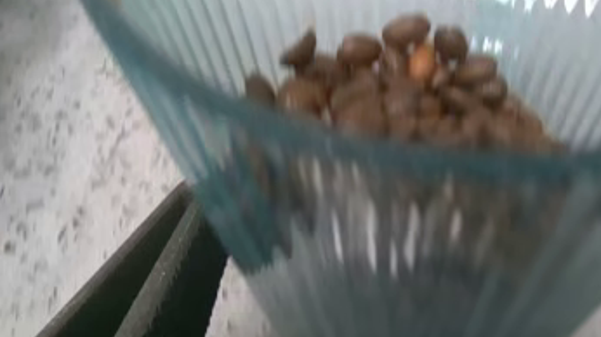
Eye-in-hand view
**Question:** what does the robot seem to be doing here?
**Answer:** it seems to be handling a cup of coffee beans, maybe to move or pour it.

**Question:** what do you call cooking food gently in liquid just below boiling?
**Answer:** simmering

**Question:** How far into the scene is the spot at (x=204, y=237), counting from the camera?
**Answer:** 10.8 cm

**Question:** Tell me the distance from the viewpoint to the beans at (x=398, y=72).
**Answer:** 11.9 cm

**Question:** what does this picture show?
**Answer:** a close-up of a see-through ribbed cup holding brown coffee beans, with a dark gripper finger beside it over a speckled surface.

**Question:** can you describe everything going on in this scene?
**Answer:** a clear, bluish ribbed cup with brown coffee beans in it fills most of the view, tilted in the frame. a dark gripper finger shows at the lower left, next to the cup. behind it all is a pale surface with dark speckles.

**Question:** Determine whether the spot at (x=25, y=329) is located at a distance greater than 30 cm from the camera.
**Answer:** No

